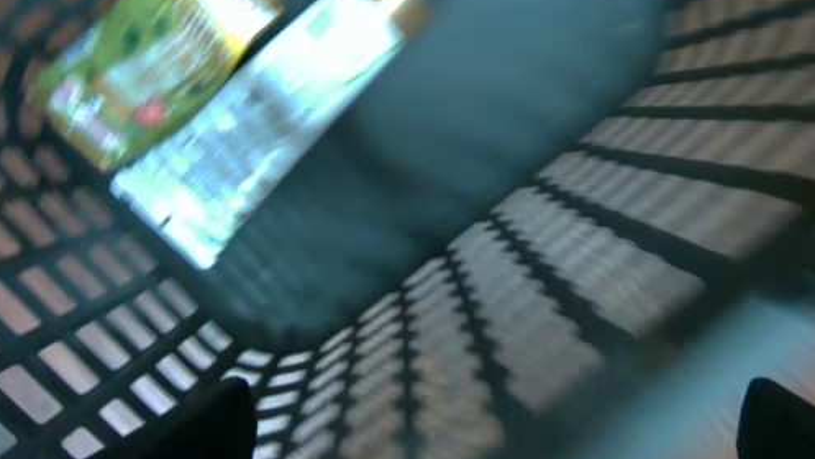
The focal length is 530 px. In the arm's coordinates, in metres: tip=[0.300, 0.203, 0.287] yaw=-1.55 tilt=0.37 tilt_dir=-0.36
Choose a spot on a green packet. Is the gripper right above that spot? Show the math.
Green packet: pixel (150, 63)
Where the gripper would land: (430, 226)
Gap right in the image ≈ -0.154 m
Gap up in the image ≈ 0.096 m
Image right, in the arm's axes = (cos(yaw), sin(yaw)) = (cos(-1.55), sin(-1.55)) = (0.021, -1.000)
Image up, in the arm's axes = (-sin(yaw), cos(yaw)) = (1.000, 0.021)
Move = gap right × image right + gap up × image up = -0.154 × (0.021, -1.000) + 0.096 × (1.000, 0.021) = (0.093, 0.156) m
Target = tip + move = (0.300, 0.203) + (0.093, 0.156) = (0.393, 0.359) m
Length of the move = √(0.093² + 0.156²) = 0.182 m
Lined up (within 0.02 m)? 0.182 ≥ 0.02, so no
